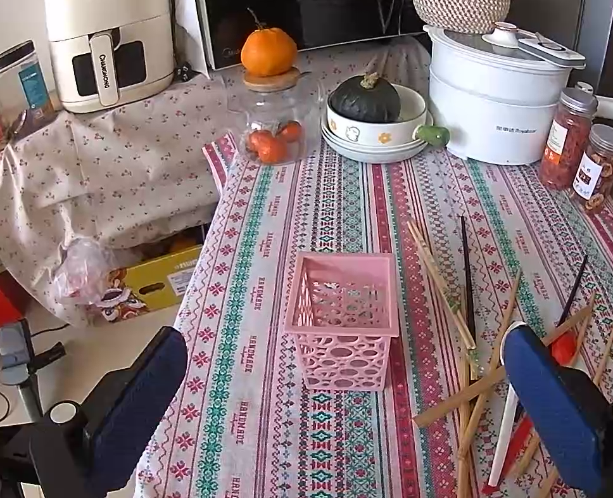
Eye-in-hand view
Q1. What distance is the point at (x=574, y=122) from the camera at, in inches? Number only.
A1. 16.4

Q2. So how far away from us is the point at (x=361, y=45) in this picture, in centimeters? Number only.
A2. 70.4

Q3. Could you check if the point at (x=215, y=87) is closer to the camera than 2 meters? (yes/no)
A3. Yes.

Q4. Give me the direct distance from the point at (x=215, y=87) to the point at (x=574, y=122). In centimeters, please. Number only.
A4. 58.4

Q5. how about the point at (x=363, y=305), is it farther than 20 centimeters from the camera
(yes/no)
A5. Yes.

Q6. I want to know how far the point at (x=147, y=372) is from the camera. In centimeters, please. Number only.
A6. 8.9

